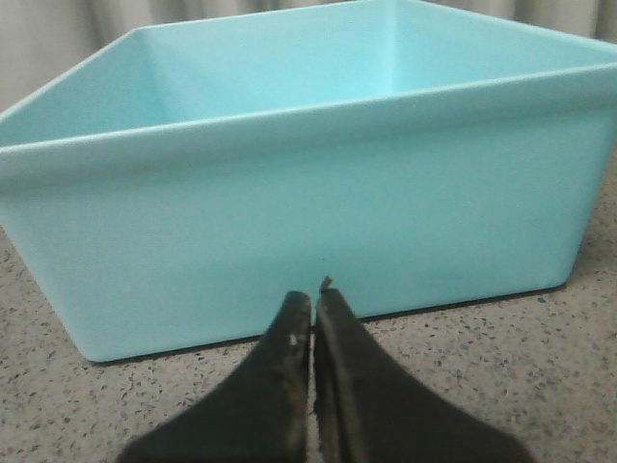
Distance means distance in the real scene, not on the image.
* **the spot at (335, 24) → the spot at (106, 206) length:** 0.312 m.
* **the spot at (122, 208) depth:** 0.161 m.
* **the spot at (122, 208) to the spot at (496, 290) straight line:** 0.155 m.
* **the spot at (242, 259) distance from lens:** 0.179 m.
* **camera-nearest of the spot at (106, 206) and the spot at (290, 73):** The spot at (106, 206).
